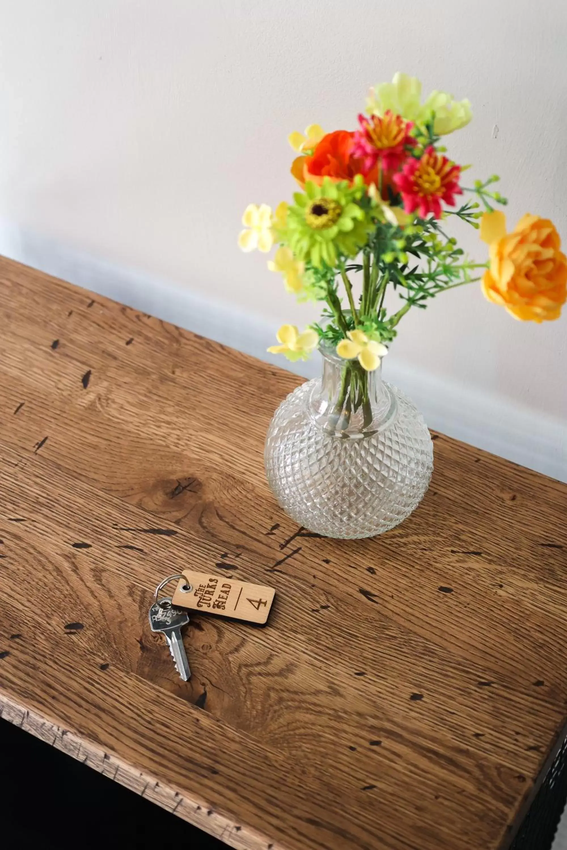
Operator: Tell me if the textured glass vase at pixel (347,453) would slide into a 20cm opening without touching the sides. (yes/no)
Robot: Yes
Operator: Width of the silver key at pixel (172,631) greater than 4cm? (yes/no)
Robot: No
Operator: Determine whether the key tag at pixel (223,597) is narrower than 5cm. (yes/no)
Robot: Yes
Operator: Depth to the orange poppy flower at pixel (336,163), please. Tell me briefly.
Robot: The orange poppy flower at pixel (336,163) lies at roughly 65.6cm from the camera.
